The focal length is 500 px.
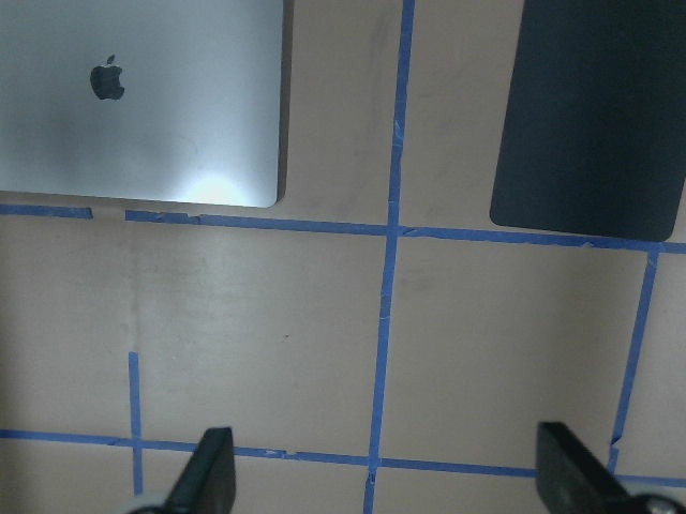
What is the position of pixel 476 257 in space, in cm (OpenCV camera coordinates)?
(12.1, 0.0, 45.9)

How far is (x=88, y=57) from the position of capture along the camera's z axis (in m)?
0.426

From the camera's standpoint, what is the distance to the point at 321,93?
0.434 meters

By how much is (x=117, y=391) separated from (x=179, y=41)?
1.117ft

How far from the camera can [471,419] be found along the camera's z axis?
1.620ft

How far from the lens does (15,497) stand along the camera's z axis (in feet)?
1.748

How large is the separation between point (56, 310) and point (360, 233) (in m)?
0.306

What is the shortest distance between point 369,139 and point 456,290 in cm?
16.1

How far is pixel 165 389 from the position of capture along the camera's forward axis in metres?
0.500

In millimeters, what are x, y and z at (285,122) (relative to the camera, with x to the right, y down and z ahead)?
(-52, -118, 439)

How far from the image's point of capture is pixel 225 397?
49.9cm

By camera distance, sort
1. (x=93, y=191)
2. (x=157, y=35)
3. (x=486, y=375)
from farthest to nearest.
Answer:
(x=486, y=375), (x=93, y=191), (x=157, y=35)

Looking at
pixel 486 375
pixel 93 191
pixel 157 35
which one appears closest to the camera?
pixel 157 35

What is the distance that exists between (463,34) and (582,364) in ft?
1.059

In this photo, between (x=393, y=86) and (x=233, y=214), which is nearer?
(x=393, y=86)

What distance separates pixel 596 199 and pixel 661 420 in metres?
0.233

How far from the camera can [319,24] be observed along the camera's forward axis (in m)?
0.422

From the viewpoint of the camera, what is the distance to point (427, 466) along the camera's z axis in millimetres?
506

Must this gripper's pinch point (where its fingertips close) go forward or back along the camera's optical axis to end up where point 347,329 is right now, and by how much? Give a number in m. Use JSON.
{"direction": "forward", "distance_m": 0.319}

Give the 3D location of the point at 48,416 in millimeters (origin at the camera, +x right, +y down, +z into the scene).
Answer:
(-305, 164, 511)

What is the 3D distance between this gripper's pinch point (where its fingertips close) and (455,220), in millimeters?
319

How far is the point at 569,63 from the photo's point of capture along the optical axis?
0.419 m

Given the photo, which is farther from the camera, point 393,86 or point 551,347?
point 551,347

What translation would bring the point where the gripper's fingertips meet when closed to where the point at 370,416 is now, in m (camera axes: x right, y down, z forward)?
(0.013, 0.101, 0.337)

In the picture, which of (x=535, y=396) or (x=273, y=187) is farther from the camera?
(x=535, y=396)

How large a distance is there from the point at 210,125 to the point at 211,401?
0.879 ft

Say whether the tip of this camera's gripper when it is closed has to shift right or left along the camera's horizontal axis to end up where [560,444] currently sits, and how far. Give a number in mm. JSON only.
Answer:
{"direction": "right", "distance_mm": 44}
